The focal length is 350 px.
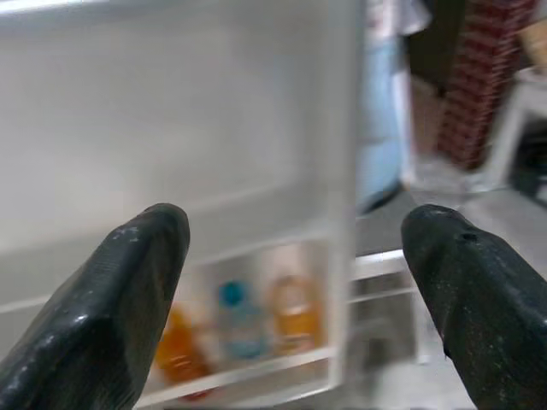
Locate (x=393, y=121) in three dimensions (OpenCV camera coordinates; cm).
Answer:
(21.6, -15.4, 64.0)

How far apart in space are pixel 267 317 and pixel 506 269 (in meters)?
0.44

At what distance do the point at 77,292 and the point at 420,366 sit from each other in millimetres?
949

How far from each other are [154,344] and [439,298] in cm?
6.7

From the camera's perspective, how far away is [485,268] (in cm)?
6.7

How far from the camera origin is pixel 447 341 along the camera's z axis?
0.255 feet

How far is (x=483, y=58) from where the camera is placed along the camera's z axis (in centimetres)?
107.1

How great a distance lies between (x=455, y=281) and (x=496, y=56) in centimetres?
122.4

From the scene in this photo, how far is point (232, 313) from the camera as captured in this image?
0.45 m

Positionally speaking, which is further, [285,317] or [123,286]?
[285,317]

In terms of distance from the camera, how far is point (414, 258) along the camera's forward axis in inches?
3.75

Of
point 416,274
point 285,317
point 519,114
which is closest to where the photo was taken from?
point 416,274

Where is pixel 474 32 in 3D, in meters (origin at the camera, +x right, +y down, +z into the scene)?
(0.613, -0.537, 1.068)

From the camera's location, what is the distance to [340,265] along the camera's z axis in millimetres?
337

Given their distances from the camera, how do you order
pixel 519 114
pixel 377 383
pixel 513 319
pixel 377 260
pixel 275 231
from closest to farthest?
pixel 513 319
pixel 275 231
pixel 377 260
pixel 377 383
pixel 519 114

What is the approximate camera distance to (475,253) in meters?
0.07

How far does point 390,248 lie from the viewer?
1.948ft

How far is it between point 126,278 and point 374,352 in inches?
36.53

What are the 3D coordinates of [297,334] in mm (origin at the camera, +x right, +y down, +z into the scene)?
(28, 176, 476)

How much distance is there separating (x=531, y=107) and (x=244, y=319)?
3.391 feet

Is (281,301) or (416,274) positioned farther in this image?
(281,301)

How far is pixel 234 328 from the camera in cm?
45.0

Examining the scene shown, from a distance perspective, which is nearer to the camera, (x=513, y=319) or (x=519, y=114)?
(x=513, y=319)
